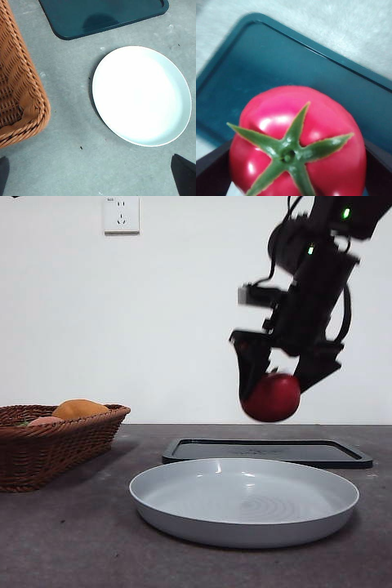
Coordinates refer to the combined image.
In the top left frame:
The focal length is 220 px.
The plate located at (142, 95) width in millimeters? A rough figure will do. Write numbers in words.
one hundred eighty-seven millimetres
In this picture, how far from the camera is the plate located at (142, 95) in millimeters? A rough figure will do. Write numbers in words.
three hundred ninety-six millimetres
